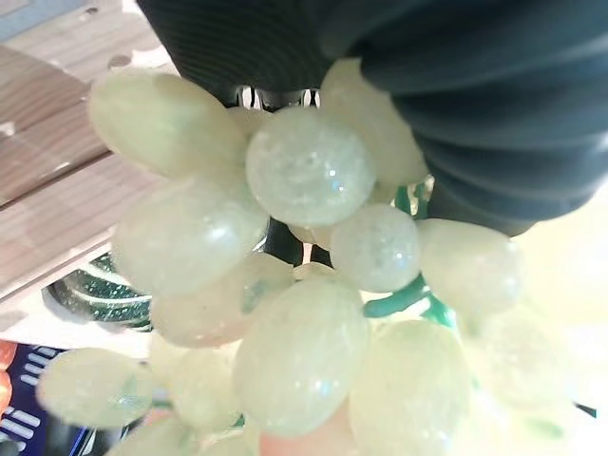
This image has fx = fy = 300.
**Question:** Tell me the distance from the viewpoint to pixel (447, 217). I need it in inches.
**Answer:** 2.7

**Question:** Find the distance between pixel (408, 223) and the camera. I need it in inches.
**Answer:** 2.6

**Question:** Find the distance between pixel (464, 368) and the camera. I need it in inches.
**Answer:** 2.7

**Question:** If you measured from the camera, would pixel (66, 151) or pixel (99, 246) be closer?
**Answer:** pixel (99, 246)

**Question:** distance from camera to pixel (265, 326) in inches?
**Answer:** 2.7

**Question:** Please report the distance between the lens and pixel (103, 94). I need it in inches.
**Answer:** 2.4

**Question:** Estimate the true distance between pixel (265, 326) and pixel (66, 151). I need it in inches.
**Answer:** 9.1

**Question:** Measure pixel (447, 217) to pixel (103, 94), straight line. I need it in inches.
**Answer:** 3.1

